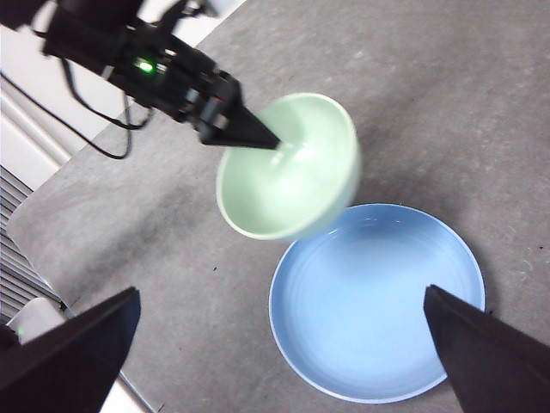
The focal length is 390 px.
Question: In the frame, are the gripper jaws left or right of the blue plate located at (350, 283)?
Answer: Left

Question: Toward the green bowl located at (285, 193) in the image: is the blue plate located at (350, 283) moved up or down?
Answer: Up

